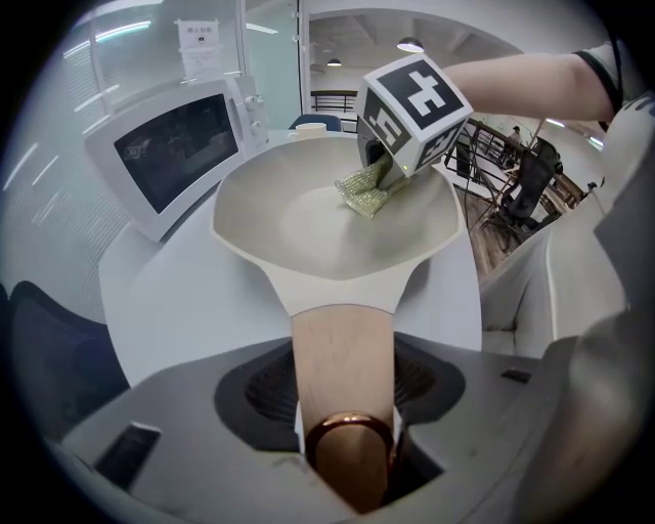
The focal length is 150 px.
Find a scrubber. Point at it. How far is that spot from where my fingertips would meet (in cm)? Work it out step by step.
Where the fingertips would meet: at (348, 328), depth ≈ 11.0 cm
Scrubber: at (363, 190), depth ≈ 25.1 cm
Ahead = object depth − fingertip depth = 25.1 − 11.0 = 14.1 cm
Right of the fingertips ≈ 3.7 cm
Down from the fingertips ≈ -16.8 cm
Distance = √(ahead² + right² + down²) = √(14.1² + 3.7² + (-16.8)²) = 22.2 cm
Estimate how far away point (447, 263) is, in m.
0.213
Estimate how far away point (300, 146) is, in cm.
24.7
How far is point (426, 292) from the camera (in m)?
0.188
